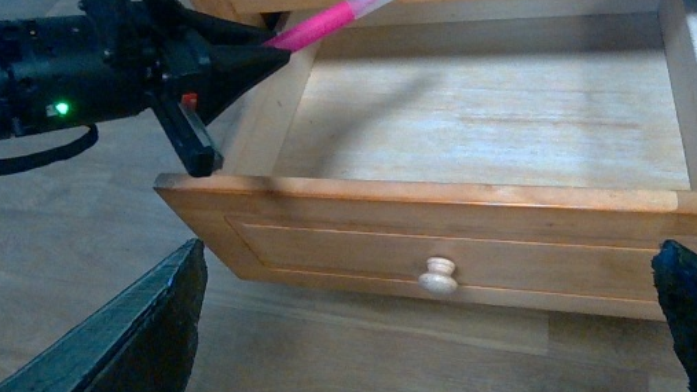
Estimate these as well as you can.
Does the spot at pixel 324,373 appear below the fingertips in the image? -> Yes.
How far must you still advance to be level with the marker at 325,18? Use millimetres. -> 270 millimetres.
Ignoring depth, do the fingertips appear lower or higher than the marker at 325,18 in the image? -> Lower.
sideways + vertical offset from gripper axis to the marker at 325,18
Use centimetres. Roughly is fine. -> Left by 4 centimetres; down by 5 centimetres.
